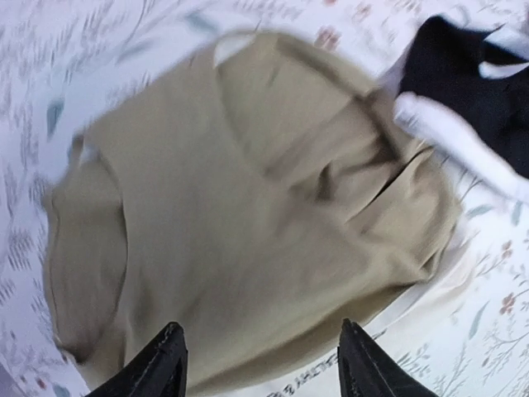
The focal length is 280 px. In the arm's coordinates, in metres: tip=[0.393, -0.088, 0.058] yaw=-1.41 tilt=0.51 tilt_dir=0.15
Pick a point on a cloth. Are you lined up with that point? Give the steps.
Cloth: pixel (254, 206)
Going straight down, the gripper lands at: (262, 300)
Offset right in the image ≈ -0.004 m
Offset up in the image ≈ 0.049 m
Image right, in the arm's axes = (cos(yaw), sin(yaw)) = (cos(-1.41), sin(-1.41)) = (0.160, -0.987)
Image up, in the arm's axes = (-sin(yaw), cos(yaw)) = (0.987, 0.160)
Move = offset right * image right + offset up * image up = -0.004 * (0.160, -0.987) + 0.049 * (0.987, 0.160) = (0.048, 0.012) m
New position = tip + move = (0.393, -0.088) + (0.048, 0.012) = (0.441, -0.076) m
Distance to move = sqrt(0.048^2 + 0.012^2) = 0.049 m
Lined up (within 0.02 m)? 0.049 >= 0.02, so no
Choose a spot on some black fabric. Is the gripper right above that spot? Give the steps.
Black fabric: pixel (447, 53)
Going straight down, the gripper lands at: (262, 300)
Offset right in the image ≈ 0.141 m
Offset up in the image ≈ 0.163 m
Image right, in the arm's axes = (cos(yaw), sin(yaw)) = (cos(-1.41), sin(-1.41)) = (0.160, -0.987)
Image up, in the arm's axes = (-sin(yaw), cos(yaw)) = (0.987, 0.160)
Move = offset right * image right + offset up * image up = 0.141 * (0.160, -0.987) + 0.163 * (0.987, 0.160) = (0.183, -0.113) m
New position = tip + move = (0.393, -0.088) + (0.183, -0.113) = (0.576, -0.201) m
Distance to move = sqrt(0.183^2 + (-0.113)^2) = 0.215 m
Lined up (within 0.02 m)? 0.215 >= 0.02, so no
